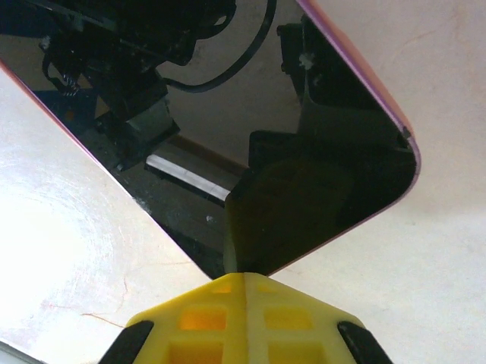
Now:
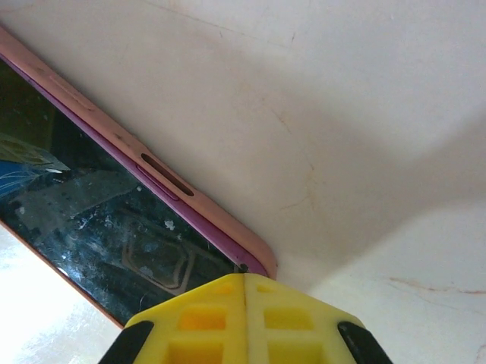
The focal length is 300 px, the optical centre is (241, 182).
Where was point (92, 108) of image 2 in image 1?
out of view
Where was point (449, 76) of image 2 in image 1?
out of view
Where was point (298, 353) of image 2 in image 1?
on the gripper
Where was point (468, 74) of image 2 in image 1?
out of view
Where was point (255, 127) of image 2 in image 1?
out of view
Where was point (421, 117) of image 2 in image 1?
out of view
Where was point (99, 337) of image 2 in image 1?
[120, 256]
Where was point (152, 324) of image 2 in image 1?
on the gripper
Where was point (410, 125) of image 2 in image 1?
out of view
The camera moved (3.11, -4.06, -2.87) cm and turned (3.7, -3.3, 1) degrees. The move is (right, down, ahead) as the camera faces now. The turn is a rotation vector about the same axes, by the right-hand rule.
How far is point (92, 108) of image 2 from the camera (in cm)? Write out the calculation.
Same point in image 1: out of view, so can't triangulate
Depth ≈ 10.0 cm
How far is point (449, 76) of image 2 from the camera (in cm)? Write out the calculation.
Same point in image 1: out of view, so can't triangulate
Depth ≈ 7.3 cm
